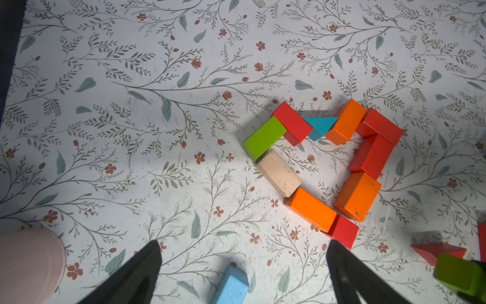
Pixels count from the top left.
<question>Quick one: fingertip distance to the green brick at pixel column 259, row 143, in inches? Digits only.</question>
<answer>6.2</answer>
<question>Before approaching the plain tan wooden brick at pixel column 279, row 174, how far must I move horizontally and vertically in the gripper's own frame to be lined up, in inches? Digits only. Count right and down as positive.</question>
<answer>+2.0, +1.7</answer>
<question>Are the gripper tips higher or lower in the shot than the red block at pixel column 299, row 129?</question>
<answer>Lower</answer>
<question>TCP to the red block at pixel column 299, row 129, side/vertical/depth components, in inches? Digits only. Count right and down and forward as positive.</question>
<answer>+3.2, -0.1, +6.8</answer>
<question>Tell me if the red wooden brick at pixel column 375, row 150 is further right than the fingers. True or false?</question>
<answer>True</answer>
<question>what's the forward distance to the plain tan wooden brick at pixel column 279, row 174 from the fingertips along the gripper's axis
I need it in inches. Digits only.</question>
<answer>5.2</answer>
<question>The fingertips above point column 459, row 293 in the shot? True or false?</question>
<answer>True</answer>
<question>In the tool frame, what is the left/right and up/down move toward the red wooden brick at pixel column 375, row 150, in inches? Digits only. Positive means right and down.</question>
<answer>+7.7, +0.9</answer>
